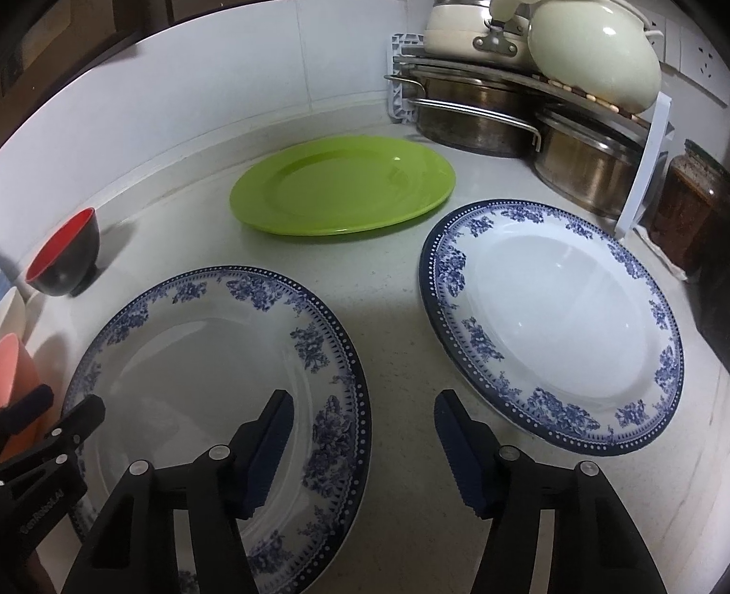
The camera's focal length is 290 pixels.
nearer the camera? the surface at (415, 289) or the surface at (448, 189) -> It looks like the surface at (415, 289) is nearer.
Which is closer: the surface at (181, 496), the surface at (422, 472)? -> The surface at (181, 496) is the nearer one.
Tell me how far into the scene the surface at (206, 217) sits, measured from the camera. No need to be exact. -> About 26cm from the camera.
what is distance between the surface at (415, 289) and the surface at (448, 189)
No need to be exact. -> Best guess: 11cm.
From where the camera stands, is the surface at (388, 258) or the surface at (193, 223) closer? -> Pretty sure it's the surface at (388, 258).
